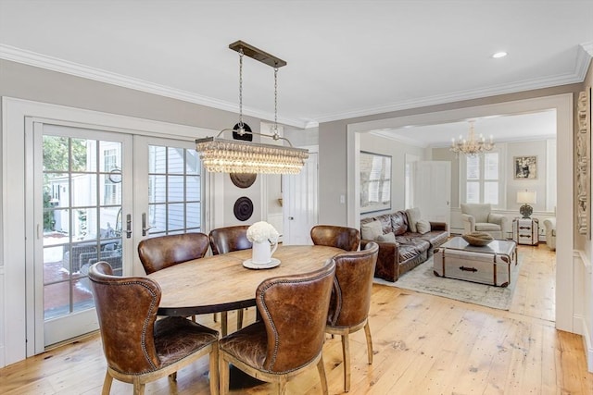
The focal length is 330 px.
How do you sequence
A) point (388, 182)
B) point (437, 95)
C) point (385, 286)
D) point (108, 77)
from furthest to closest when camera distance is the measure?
point (388, 182) → point (385, 286) → point (437, 95) → point (108, 77)

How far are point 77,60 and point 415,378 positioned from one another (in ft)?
11.8

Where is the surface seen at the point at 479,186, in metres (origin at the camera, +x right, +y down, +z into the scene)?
(4.52, -0.27, 8.08)

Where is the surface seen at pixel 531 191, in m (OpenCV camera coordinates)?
(5.29, -0.15, 7.36)

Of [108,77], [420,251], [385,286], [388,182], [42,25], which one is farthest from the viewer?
[388,182]

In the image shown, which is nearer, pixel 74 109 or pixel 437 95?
pixel 74 109

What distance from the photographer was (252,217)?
446 centimetres

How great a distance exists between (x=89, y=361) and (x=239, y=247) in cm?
149

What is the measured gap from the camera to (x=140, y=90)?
324cm

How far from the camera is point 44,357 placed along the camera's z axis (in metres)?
2.62

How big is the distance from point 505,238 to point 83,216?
796cm

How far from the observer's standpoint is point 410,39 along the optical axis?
226cm

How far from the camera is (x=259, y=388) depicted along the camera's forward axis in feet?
7.24

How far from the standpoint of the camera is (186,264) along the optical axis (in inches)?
99.9

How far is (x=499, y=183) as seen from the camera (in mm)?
7785

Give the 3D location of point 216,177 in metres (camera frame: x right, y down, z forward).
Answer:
(-0.98, -0.25, 3.98)

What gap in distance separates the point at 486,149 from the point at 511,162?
2177 millimetres

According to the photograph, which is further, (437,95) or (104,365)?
(437,95)

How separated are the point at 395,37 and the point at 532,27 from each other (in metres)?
0.85

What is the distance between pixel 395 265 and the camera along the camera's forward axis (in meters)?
4.42

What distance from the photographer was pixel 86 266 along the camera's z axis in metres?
2.98

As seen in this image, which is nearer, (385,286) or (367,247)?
(367,247)

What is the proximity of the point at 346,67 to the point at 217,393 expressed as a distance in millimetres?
2607
